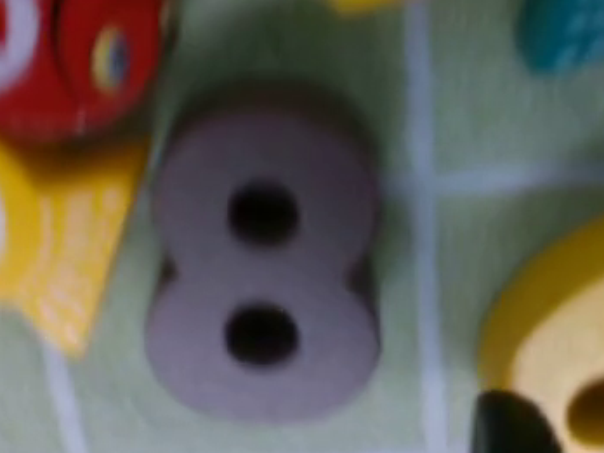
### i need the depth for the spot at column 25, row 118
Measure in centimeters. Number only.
10.7

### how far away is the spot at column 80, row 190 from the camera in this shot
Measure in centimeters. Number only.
11.1

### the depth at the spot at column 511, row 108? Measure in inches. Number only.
4.6

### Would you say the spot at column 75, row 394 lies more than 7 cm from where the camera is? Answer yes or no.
Yes

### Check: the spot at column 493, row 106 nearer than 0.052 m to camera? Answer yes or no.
No

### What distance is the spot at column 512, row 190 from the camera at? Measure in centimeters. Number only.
12.2

